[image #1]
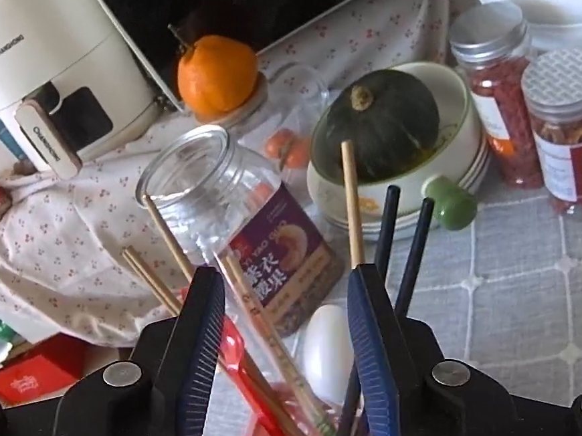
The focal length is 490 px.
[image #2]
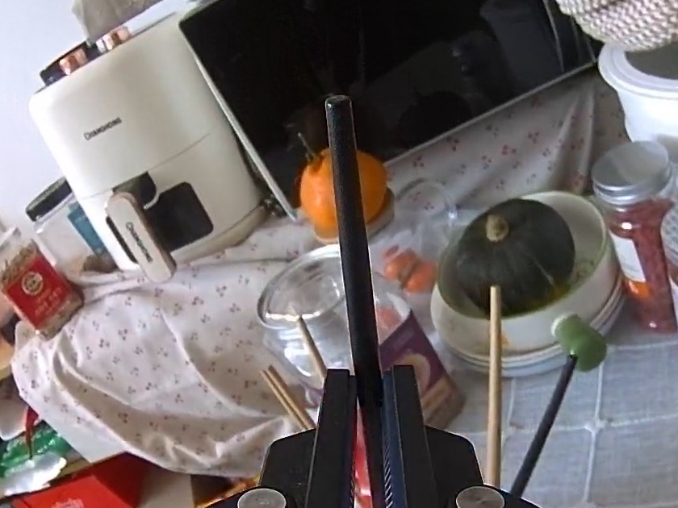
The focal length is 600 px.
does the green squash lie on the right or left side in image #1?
right
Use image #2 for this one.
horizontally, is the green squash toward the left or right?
right
